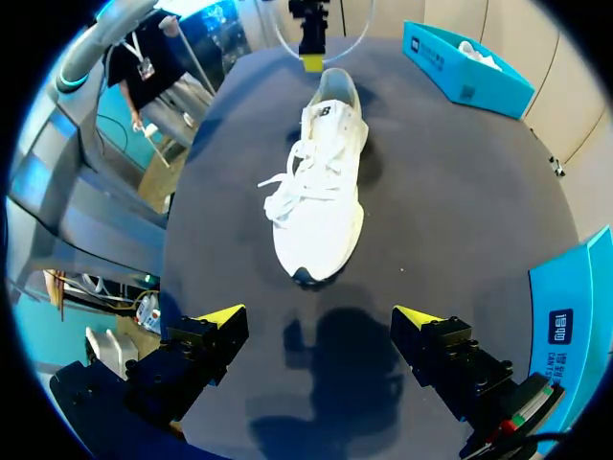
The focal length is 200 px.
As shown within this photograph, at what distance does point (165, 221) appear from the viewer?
0.606 meters

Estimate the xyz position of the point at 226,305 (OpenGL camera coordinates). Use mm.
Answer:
(-131, -97, -251)

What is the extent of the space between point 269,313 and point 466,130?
49.7cm

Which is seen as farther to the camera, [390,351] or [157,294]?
[157,294]

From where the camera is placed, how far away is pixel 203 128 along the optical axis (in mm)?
399

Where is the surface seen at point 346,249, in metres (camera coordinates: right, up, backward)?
(0.029, -0.015, -0.218)

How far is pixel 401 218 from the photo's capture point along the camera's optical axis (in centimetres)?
25.8

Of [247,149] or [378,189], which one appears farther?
[247,149]

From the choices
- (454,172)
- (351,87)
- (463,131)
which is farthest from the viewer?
(463,131)

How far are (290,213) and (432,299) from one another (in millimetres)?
204

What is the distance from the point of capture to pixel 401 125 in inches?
12.38

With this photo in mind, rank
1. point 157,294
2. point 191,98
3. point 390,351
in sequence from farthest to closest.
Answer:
point 191,98
point 157,294
point 390,351

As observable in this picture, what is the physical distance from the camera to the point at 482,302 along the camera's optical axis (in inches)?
7.94

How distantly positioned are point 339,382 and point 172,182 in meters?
1.960

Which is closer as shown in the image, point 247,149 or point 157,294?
point 247,149

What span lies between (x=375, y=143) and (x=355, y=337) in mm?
296

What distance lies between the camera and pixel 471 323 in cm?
19.6

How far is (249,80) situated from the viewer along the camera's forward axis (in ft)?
1.511

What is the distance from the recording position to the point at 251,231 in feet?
0.924

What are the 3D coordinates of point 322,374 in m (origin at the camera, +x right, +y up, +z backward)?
(0.003, -0.171, -0.207)

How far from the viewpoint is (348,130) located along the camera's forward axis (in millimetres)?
229

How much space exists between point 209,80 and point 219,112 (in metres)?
1.652

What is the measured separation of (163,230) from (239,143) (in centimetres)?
48.4
